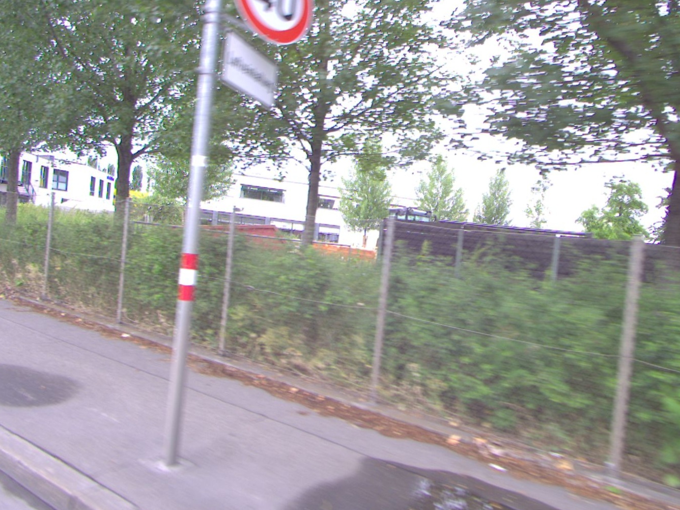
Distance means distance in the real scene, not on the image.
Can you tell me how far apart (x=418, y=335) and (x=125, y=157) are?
27.6 ft

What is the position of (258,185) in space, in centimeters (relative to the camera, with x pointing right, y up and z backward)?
(-775, 661, -5071)

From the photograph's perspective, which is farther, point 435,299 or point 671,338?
point 435,299

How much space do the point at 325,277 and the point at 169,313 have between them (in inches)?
88.9

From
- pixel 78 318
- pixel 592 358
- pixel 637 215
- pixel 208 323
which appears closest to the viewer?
pixel 592 358

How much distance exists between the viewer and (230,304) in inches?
224

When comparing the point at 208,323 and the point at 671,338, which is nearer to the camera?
the point at 671,338

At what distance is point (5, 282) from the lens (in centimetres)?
891

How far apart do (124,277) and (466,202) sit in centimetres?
3768

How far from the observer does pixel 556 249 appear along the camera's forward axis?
1026 cm

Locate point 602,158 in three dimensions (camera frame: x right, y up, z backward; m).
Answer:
(2.81, 1.00, -5.08)

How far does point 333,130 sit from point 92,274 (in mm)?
4177

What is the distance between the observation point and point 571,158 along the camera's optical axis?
529 centimetres

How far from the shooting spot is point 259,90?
3.54m

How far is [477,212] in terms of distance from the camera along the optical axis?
46.3m

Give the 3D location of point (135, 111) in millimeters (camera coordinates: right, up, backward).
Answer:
(-4108, 2793, -10824)

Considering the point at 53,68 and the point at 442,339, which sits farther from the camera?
the point at 53,68

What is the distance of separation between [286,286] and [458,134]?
221 centimetres

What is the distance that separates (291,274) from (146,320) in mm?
2494

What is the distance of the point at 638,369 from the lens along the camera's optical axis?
3843 millimetres

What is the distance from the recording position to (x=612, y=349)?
3.37 metres

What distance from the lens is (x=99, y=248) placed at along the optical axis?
751 cm

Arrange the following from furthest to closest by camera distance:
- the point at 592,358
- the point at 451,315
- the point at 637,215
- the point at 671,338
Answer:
the point at 637,215 → the point at 451,315 → the point at 592,358 → the point at 671,338
